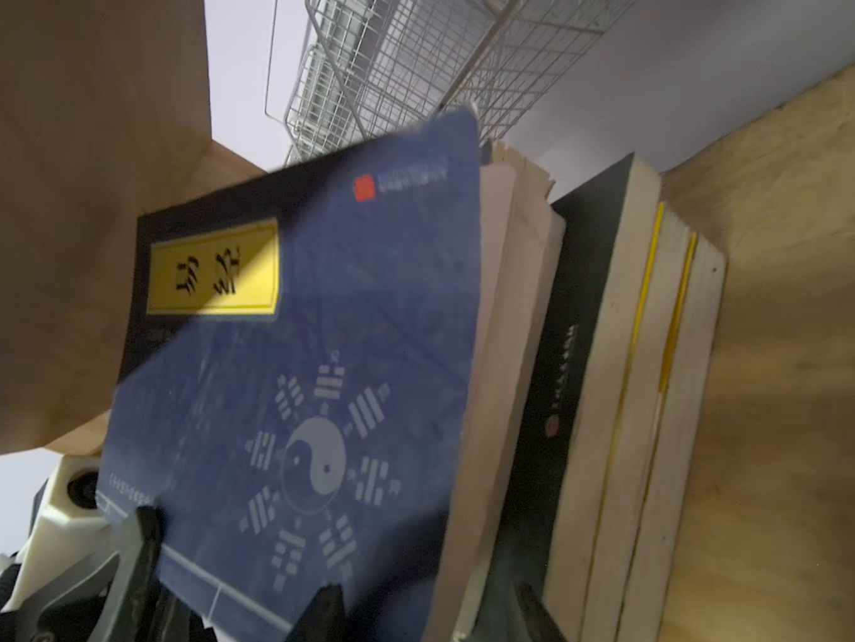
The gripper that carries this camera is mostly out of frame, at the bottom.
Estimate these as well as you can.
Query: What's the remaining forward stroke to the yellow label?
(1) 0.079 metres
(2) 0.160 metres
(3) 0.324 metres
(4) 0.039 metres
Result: 1
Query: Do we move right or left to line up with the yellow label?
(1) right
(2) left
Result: 2
